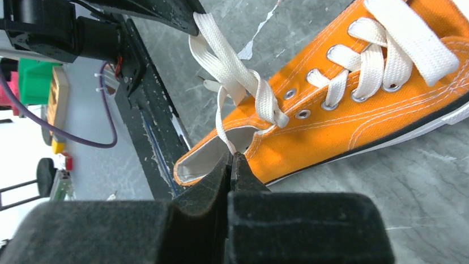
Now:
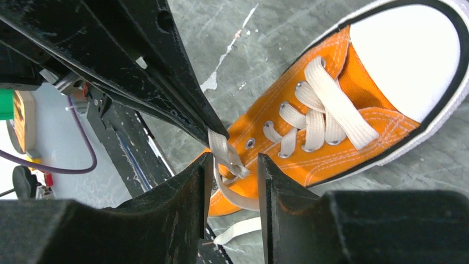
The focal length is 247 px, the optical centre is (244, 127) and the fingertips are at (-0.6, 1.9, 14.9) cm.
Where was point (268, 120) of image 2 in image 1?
[313, 67]
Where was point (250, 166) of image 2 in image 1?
[289, 113]
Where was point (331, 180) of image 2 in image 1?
[380, 143]
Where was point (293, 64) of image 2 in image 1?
[347, 7]
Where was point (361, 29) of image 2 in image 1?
out of view
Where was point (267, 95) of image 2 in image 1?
[312, 42]
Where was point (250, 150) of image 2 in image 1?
[290, 99]
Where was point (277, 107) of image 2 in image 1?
[324, 51]
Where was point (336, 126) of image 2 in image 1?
[399, 62]
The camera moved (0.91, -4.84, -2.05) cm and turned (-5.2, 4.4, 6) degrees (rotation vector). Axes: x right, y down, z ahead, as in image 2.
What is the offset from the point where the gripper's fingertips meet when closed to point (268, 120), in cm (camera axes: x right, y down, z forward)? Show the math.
In image 1: (313, 67)
Lens distortion: small
Without the rotation = (313, 67) rotated by (5.2, -4.4, -6) degrees = (287, 38)
Shift in y = 38 - 120 = -82 px
Pixels from centre = 38 - 127 = -89 px
Depth = (focal length * move down - pixels from centre * move ahead) / shift = (247 * (-4.84) - (-89) * (-2.05)) / (-82) = (-1195.48 - 182.45) / (-82) = -1377.93 / (-82) = 16.8 cm
Right of the camera = (x - centre x) * depth / focal length = (268 - 244) * 16.8 / 247 = 1.6 cm
Down from the camera = (y - centre y) * depth / focal length = (120 - 127) * 16.8 / 247 = -0.5 cm
From the fingertips = (right, down, depth) - fingertips = (1.6, -0.5, 16.8) - (-0.6, 1.9, 14.9) = (2.2, -2.4, 1.9) cm
Is that point where the fingertips would close? no
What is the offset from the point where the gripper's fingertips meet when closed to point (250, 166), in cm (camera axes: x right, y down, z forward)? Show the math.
In image 1: (289, 113)
Lens distortion: small
Without the rotation = (289, 113) rotated by (5.2, -4.4, -6) degrees = (267, 87)
Shift in y = 87 - 166 = -79 px
Pixels from centre = 87 - 127 = -40 px
Depth = (focal length * move down - pixels from centre * move ahead) / shift = (247 * (-4.84) - (-40) * (-2.05)) / (-79) = (-1195.48 - 82) / (-79) = -1277.48 / (-79) = 16.2 cm
Right of the camera = (x - centre x) * depth / focal length = (250 - 244) * 16.2 / 247 = 0.4 cm
Down from the camera = (y - centre y) * depth / focal length = (166 - 127) * 16.2 / 247 = 2.6 cm
From the fingertips = (right, down, depth) - fingertips = (0.4, 2.6, 16.2) - (-0.6, 1.9, 14.9) = (1.0, 0.7, 1.3) cm
Is that point where the fingertips would close? maybe
